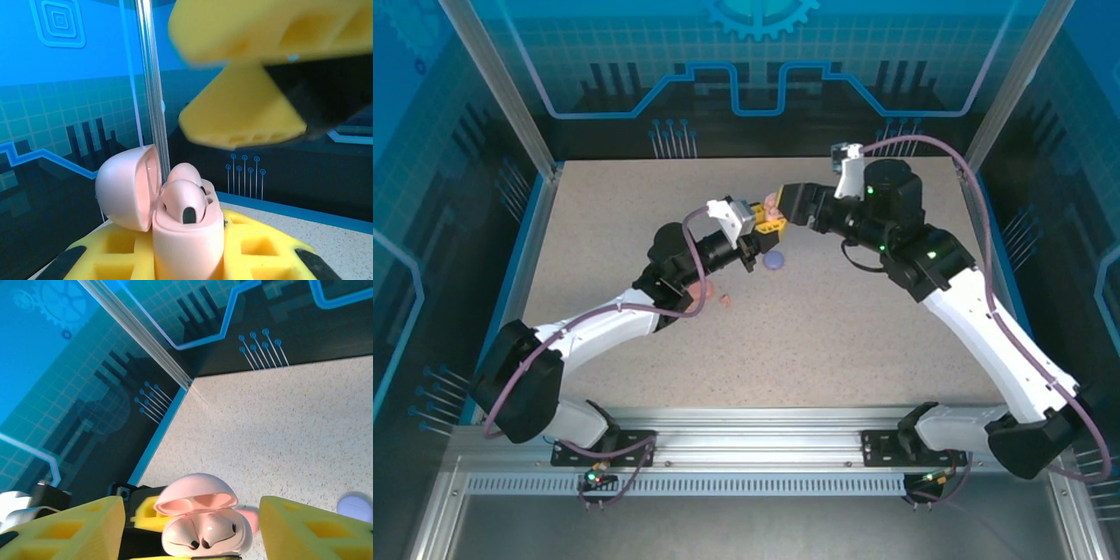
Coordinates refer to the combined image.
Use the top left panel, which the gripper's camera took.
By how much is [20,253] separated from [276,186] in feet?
2.156

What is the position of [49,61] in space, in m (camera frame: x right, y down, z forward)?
(-0.305, -0.175, 0.499)

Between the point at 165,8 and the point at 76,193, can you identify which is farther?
the point at 165,8

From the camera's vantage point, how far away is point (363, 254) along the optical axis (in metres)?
0.469

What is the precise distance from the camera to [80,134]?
576mm

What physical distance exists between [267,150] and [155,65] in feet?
1.458

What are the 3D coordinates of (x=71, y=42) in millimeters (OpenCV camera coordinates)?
(-275, -233, 541)

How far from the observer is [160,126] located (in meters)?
0.805

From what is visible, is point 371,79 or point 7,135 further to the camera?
point 7,135

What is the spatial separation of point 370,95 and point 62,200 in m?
0.611

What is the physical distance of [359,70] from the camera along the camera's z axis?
0.313 feet

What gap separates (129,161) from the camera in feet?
0.214

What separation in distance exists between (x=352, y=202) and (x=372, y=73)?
62.9 centimetres

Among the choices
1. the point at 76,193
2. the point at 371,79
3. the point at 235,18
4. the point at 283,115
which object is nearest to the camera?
the point at 235,18

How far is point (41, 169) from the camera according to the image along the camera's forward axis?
1.637 feet

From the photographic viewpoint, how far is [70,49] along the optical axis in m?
0.538

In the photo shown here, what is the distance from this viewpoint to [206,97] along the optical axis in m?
0.117

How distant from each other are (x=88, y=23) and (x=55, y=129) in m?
0.281

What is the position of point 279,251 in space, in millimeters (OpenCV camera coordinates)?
(25, 30, 60)

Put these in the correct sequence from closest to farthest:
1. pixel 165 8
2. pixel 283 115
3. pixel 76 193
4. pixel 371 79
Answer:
pixel 371 79 < pixel 283 115 < pixel 76 193 < pixel 165 8

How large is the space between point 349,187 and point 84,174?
0.685 m

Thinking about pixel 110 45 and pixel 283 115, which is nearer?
pixel 283 115

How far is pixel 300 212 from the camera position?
0.625 metres
